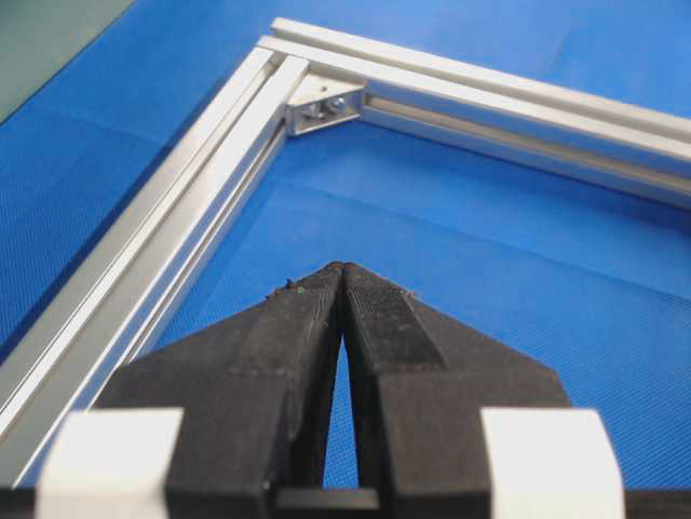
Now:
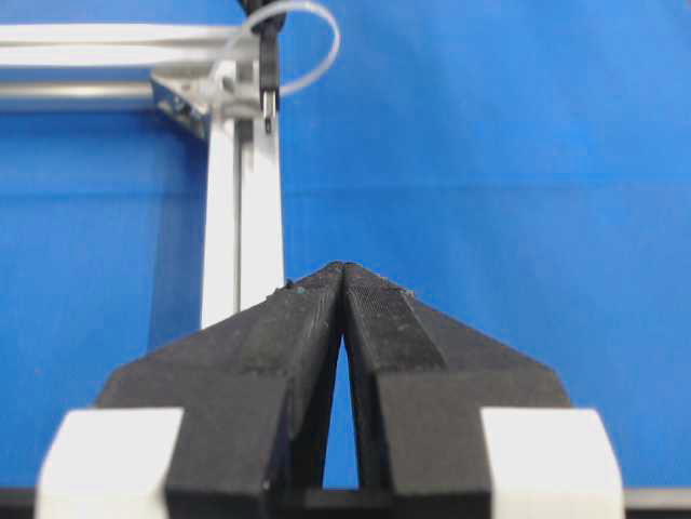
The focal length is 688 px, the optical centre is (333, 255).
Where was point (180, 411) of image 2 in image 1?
on the gripper
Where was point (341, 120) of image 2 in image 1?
out of view
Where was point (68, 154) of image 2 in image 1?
[623, 238]
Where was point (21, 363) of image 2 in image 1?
hidden
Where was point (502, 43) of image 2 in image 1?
out of view
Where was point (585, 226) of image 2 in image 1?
out of view
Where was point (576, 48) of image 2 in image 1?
out of view
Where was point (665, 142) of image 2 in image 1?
out of view
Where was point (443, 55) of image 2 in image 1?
out of view
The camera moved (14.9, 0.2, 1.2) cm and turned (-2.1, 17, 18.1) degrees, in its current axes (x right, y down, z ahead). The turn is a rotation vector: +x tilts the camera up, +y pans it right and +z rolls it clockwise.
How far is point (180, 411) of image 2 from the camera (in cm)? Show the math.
Match in image 1: it moves with the camera, so can't triangulate
Depth ≈ 6.8 cm
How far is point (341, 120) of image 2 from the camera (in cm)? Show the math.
Match in image 1: out of view, so can't triangulate
Depth ≈ 35.1 cm
